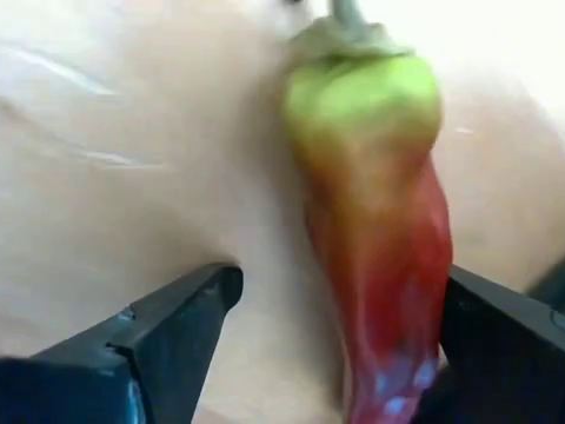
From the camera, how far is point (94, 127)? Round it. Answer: Approx. 8 centimeters.
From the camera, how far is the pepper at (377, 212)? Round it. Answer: Approx. 8 centimeters.
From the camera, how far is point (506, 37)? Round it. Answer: Approx. 9 centimeters.
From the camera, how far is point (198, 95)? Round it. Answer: Approx. 8 centimeters.
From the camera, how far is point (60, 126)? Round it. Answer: Approx. 8 centimeters.
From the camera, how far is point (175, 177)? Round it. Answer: Approx. 9 centimeters.
